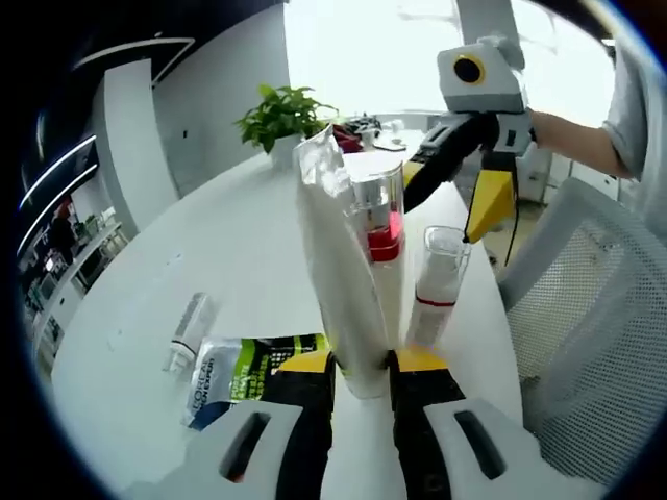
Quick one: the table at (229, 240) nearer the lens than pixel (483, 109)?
no
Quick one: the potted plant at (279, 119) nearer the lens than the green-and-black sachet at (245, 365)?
no
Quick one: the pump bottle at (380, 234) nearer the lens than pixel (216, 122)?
yes
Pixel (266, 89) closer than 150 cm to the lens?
yes
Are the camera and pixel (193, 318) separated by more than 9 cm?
yes
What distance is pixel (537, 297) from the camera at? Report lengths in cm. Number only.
18.5
